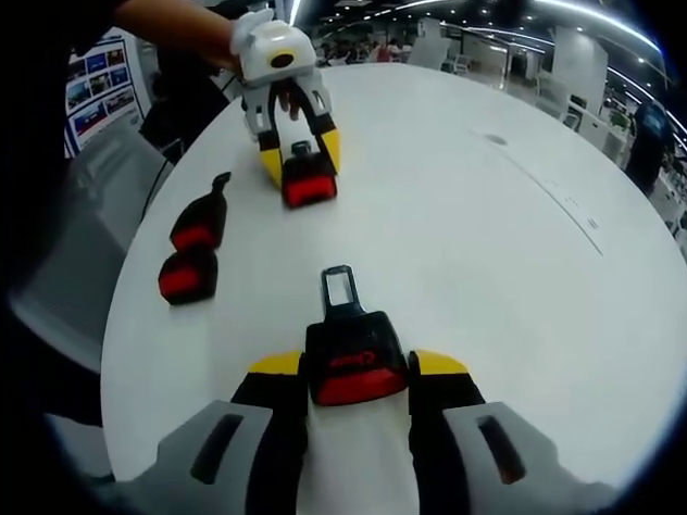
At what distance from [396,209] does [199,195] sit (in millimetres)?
269

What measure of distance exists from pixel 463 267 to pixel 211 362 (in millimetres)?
197

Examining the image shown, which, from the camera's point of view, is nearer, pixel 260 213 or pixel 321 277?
pixel 321 277

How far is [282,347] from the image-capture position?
13.5cm

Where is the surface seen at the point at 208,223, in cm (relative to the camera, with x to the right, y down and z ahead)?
(-12.5, -3.1, 18.5)

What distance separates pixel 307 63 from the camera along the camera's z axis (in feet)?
0.566

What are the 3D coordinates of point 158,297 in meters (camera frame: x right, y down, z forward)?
(-0.182, 0.039, 0.169)

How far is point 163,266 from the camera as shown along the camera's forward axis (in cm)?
15.3

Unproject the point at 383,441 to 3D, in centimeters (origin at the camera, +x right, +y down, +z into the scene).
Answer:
(2.1, 9.9, 9.3)

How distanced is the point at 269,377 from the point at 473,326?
124 mm

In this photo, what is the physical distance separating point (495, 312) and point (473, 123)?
1.258 feet

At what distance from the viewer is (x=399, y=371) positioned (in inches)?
3.96

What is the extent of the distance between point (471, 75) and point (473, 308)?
15.970 ft

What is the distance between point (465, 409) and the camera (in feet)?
0.184

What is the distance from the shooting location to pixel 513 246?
0.539 feet

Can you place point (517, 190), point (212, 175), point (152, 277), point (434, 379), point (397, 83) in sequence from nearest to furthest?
point (434, 379)
point (152, 277)
point (517, 190)
point (212, 175)
point (397, 83)

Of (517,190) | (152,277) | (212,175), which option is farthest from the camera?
(212,175)

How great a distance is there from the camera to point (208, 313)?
0.155m

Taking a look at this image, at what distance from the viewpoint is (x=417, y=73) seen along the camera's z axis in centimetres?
70.7

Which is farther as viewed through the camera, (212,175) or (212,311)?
(212,175)

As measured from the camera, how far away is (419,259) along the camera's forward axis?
168 mm

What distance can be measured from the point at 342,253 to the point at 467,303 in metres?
0.100

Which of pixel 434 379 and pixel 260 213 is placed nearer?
pixel 434 379
